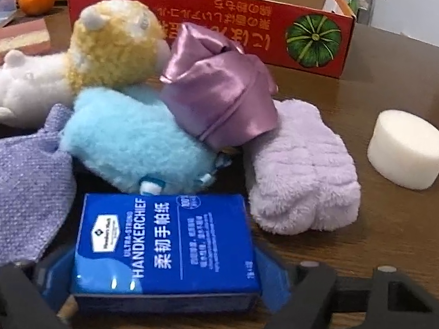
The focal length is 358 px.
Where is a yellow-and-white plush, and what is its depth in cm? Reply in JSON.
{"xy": [89, 60], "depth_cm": 19.9}
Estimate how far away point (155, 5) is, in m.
0.365
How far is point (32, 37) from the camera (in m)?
0.243
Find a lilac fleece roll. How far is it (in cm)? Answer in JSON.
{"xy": [304, 170], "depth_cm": 16.1}
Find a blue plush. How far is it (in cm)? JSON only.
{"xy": [132, 146], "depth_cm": 17.2}
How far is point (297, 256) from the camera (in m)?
0.167
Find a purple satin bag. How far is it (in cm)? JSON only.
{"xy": [221, 94], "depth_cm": 16.3}
